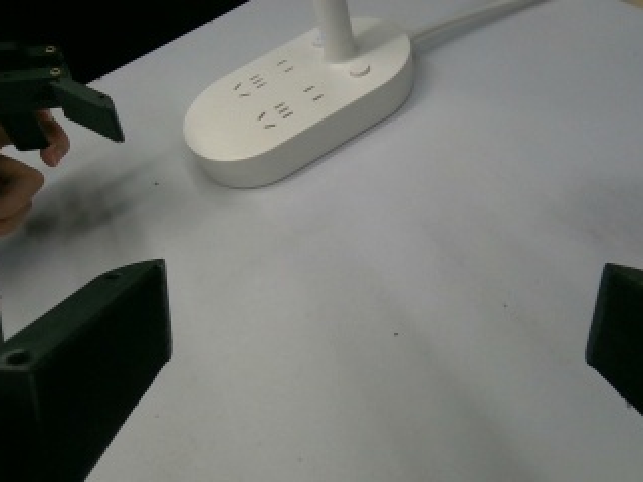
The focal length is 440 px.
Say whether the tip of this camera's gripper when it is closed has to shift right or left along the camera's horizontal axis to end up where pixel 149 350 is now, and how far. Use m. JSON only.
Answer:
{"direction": "left", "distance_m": 0.045}

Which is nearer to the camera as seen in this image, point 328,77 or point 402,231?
point 402,231

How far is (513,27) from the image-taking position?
34.4cm

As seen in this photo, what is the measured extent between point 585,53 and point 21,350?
37.3 cm

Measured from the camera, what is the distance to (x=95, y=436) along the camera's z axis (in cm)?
7.0

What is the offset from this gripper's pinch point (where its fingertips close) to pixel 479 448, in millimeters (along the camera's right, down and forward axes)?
(59, 86, 80)

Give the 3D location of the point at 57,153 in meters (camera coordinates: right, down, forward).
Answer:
(-0.167, -0.055, 0.279)

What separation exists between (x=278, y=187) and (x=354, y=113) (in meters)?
0.073

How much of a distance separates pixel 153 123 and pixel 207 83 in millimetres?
61

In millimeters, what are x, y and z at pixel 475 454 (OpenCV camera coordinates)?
(68, 95, 191)

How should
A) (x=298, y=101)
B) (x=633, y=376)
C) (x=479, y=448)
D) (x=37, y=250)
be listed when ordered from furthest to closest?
1. (x=37, y=250)
2. (x=298, y=101)
3. (x=479, y=448)
4. (x=633, y=376)

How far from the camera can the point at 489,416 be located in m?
0.198

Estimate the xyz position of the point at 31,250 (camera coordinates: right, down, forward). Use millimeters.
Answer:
(-216, 7, 329)

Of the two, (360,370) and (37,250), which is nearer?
(360,370)

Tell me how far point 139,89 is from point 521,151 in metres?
0.341

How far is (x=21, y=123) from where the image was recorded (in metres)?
0.258

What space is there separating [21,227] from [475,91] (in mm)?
362

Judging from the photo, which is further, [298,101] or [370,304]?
[298,101]

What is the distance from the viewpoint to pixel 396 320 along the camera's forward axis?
0.234m

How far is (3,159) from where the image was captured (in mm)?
290

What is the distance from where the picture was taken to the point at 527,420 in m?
0.193

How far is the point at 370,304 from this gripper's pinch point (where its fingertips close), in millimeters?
135

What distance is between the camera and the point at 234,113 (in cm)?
31.3

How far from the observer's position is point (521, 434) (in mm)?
191

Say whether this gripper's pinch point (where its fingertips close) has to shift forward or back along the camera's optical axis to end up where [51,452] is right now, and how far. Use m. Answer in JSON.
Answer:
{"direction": "back", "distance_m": 0.051}

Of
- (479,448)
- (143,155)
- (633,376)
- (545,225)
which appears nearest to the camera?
(633,376)

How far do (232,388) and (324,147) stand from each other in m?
0.169
